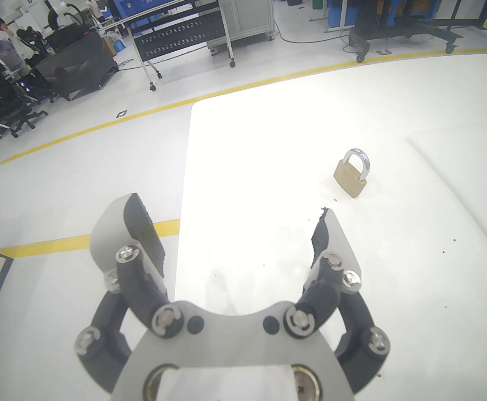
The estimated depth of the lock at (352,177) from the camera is 23 centimeters.
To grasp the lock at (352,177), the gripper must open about 4 centimeters.
